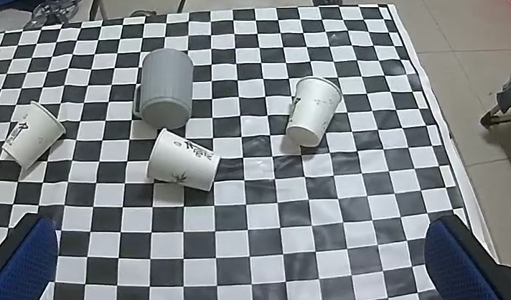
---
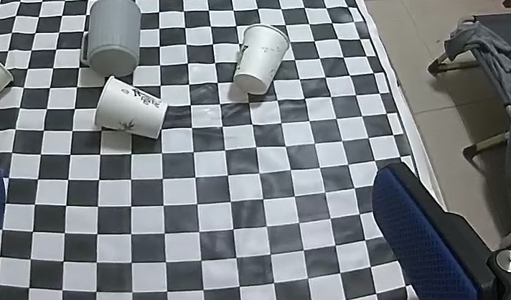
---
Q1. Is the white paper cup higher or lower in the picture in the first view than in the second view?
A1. Lower

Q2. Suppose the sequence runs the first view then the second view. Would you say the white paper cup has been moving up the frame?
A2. Yes

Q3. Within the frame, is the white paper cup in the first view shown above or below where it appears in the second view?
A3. Below

